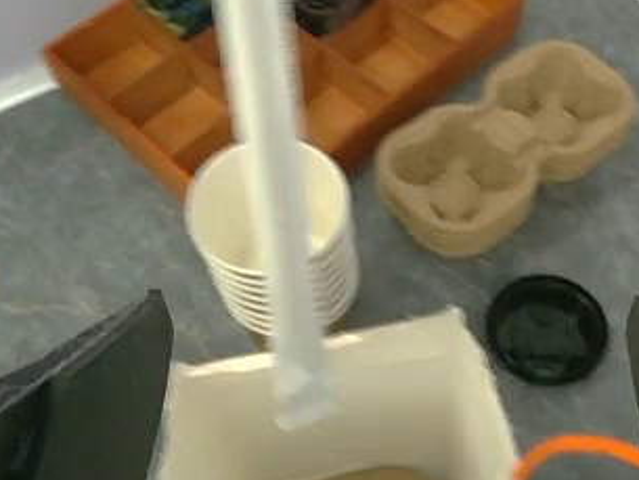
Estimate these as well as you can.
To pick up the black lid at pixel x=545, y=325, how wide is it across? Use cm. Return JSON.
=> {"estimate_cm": 8.7}
